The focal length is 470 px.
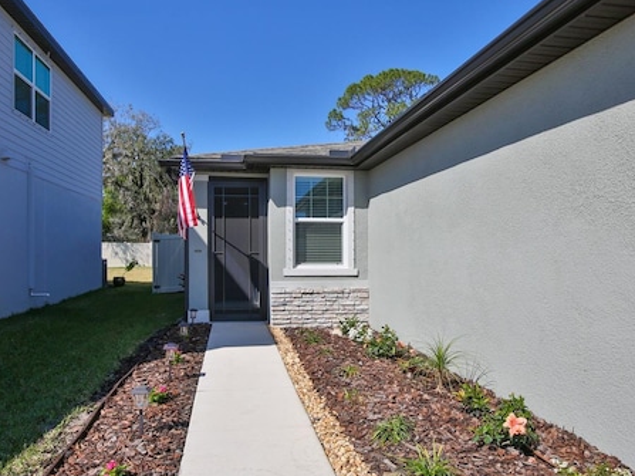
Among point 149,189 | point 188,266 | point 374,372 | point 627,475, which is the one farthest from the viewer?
point 149,189

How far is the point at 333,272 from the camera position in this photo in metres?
8.26

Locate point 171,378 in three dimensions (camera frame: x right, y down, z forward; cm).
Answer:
(-167, 160, 531)

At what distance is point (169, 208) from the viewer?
29486 mm

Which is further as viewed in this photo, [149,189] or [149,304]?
[149,189]

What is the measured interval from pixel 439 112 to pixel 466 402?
10.0 feet

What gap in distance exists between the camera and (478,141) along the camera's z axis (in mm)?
4874

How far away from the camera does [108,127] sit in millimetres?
30045

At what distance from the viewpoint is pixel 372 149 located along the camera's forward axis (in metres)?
7.10

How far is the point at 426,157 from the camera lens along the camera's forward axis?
19.9 feet

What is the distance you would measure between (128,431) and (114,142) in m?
29.8

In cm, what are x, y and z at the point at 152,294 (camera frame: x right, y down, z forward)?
(-492, 169, 1391)

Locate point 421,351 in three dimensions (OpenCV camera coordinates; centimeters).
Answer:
(139, 152, 626)

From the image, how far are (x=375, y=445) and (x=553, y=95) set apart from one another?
311 cm

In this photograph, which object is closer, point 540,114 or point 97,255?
point 540,114

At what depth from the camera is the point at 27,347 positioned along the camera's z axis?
22.0 feet

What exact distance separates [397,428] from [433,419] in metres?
0.46

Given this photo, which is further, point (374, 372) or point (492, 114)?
point (374, 372)

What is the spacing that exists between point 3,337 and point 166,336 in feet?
7.92

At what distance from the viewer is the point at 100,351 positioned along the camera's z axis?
21.4 feet

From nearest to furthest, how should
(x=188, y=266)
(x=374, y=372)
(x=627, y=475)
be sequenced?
(x=627, y=475) → (x=374, y=372) → (x=188, y=266)

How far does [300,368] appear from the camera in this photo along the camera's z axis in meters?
5.78

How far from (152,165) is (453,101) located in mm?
28528
